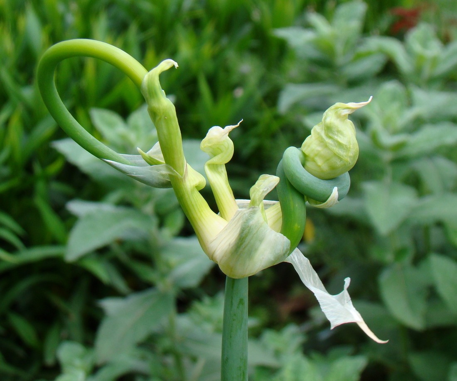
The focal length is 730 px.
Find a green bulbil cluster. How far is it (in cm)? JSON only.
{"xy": [332, 142], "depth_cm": 25.9}
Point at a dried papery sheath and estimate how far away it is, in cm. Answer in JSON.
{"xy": [327, 301], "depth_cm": 27.0}
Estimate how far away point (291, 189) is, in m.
0.261
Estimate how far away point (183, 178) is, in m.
0.262
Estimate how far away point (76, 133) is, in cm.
25.5
